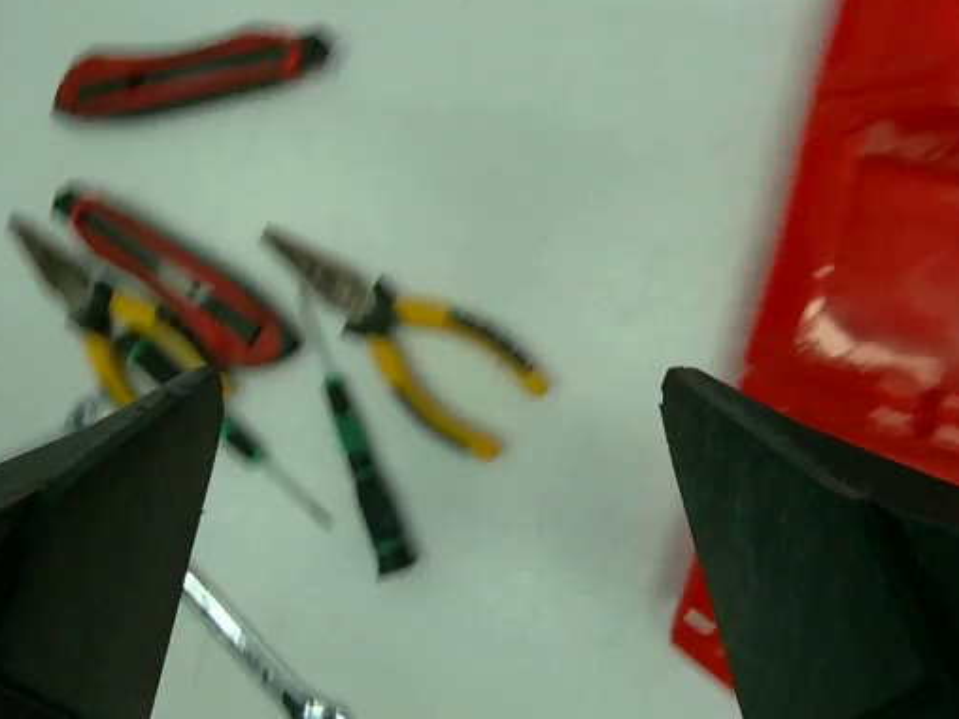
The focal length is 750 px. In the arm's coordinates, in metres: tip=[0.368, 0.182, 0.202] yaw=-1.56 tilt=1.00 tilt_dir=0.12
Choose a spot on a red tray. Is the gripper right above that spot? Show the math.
Red tray: at (897, 340)
Where the gripper would land: (524, 385)
Offset right in the image ≈ 0.166 m
Offset up in the image ≈ 0.017 m
Image right, in the arm's axes = (cos(yaw), sin(yaw)) = (cos(-1.56), sin(-1.56)) = (0.011, -1.000)
Image up, in the arm's axes = (-sin(yaw), cos(yaw)) = (1.000, 0.011)
Move = offset right · image right + offset up · image up = 0.166 · (0.011, -1.000) + 0.017 · (1.000, 0.011) = (0.019, -0.166) m
New position = tip + move = (0.368, 0.182) + (0.019, -0.166) = (0.387, 0.016) m
Distance to move = √(0.019² + (-0.166)²) = 0.167 m
Lined up (within 0.02 m)? 0.167 ≥ 0.02, so no
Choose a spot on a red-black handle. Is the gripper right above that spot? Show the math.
Red-black handle: at (121, 85)
Where the gripper would land: (524, 385)
Offset right in the image ≈ -0.208 m
Offset up in the image ≈ 0.161 m
Image right, in the arm's axes = (cos(yaw), sin(yaw)) = (cos(-1.56), sin(-1.56)) = (0.011, -1.000)
Image up, in the arm's axes = (-sin(yaw), cos(yaw)) = (1.000, 0.011)
Move = offset right · image right + offset up · image up = -0.208 · (0.011, -1.000) + 0.161 · (1.000, 0.011) = (0.159, 0.210) m
New position = tip + move = (0.368, 0.182) + (0.159, 0.210) = (0.527, 0.392) m
Distance to move = √(0.159² + 0.210²) = 0.263 m
Lined up (within 0.02 m)? 0.263 ≥ 0.02, so no
